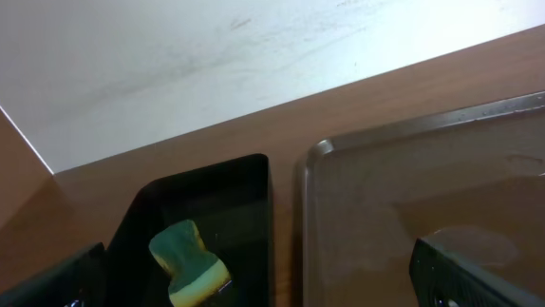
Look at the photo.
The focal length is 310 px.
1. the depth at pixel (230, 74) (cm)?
Roughly 59.2 centimeters.
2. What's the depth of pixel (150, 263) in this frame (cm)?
Roughly 35.2 centimeters.
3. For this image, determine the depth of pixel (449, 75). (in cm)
Roughly 51.6 centimeters.
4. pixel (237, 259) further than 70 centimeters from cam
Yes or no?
No.
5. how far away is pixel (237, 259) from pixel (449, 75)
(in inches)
Roughly 17.8 inches.
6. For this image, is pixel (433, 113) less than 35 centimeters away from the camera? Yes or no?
No.
